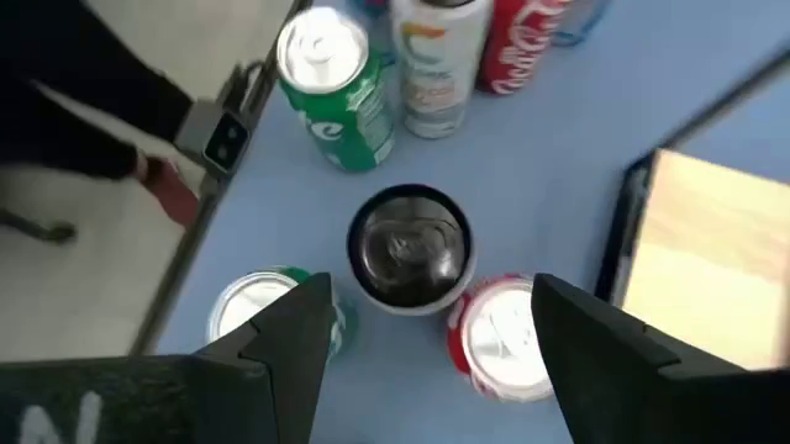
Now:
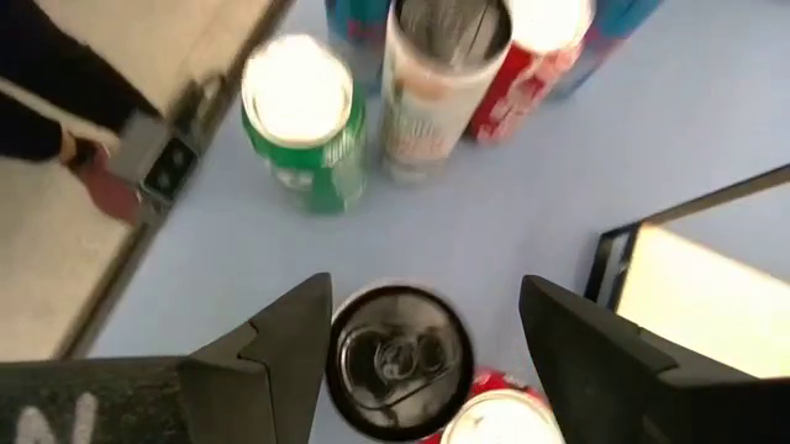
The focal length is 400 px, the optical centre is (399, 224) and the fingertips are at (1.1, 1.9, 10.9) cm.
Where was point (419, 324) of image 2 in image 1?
[425, 216]
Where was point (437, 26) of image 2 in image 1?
out of view
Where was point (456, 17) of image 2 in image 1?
out of view
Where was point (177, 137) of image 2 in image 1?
[229, 113]
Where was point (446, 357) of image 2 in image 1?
[449, 240]
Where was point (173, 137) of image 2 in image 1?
[225, 113]
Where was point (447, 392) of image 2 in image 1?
[453, 271]
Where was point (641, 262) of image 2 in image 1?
[659, 185]
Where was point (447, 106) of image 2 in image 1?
[451, 43]
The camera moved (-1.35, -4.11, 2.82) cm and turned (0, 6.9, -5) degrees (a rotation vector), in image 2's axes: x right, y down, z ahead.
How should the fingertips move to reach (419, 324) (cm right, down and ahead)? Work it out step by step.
Match in image 1: (425, 216)
Lens distortion: small
Corrected for the turn = (425, 216) rotated by (0, -6.9, 5) degrees = (377, 216)
Shift in y = 216 − 324 = -108 px
Pixels from centre = 216 − 224 = -8 px
Depth = (focal length × move down − pixels from centre × move ahead) ÷ shift = (400 × (-4.11) − (-8) × 2.82) ÷ (-108) = (-1644 − (-22.56)) ÷ (-108) = -1621.44 ÷ (-108) = 15.0 cm
Right of the camera = (x − centre x) × depth ÷ focal length = (419 − 399) × 15.0 ÷ 400 = 0.8 cm
Down from the camera = (y − centre y) × depth ÷ focal length = (324 − 224) × 15.0 ÷ 400 = 3.8 cm
From the fingertips = (right, down, depth) − fingertips = (0.8, 3.8, 15.0) − (1.1, 1.9, 10.9) = (-0.3, 1.9, 4.1) cm
Is that point where the fingertips would close? no
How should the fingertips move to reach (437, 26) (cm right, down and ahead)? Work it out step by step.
Match in image 1: out of view, so can't triangulate
Depth ≈ 17.8 cm
Right of the camera = (x − centre x) × depth ÷ focal length = (437 − 399) × 17.8 ÷ 400 = 1.7 cm
Down from the camera = (y − centre y) × depth ÷ focal length = (26 − 224) × 17.8 ÷ 400 = -8.8 cm
From the fingertips = (right, down, depth) − fingertips = (1.7, -8.8, 17.8) − (1.1, 1.9, 10.9) = (0.6, -10.7, 6.9) cm
Is that point where the fingertips would close? no
